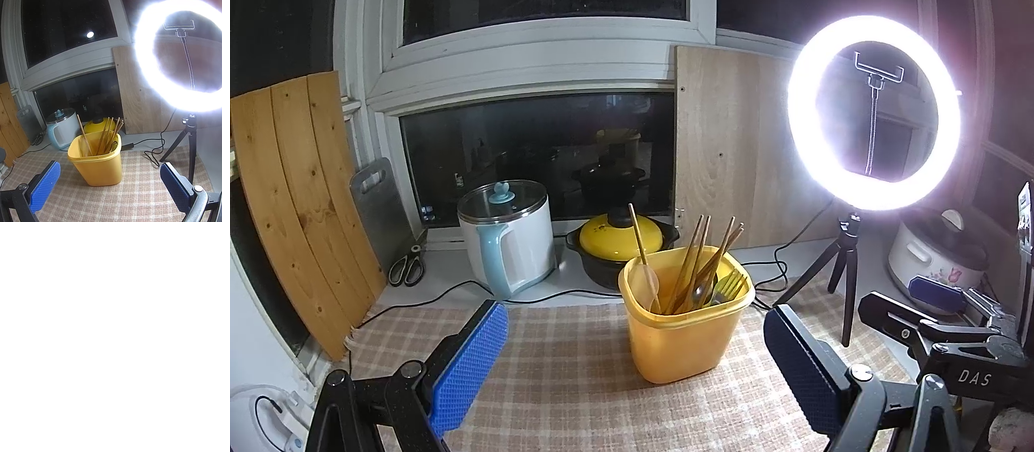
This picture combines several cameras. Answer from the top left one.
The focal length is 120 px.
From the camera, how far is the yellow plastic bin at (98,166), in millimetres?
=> Around 279 millimetres.
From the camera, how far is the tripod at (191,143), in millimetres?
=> Around 258 millimetres.
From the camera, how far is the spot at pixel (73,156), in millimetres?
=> Around 310 millimetres.
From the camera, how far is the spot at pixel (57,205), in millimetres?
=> Around 266 millimetres.
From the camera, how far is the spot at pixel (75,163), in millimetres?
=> Around 279 millimetres.
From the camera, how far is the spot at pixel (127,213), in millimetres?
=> Around 224 millimetres.
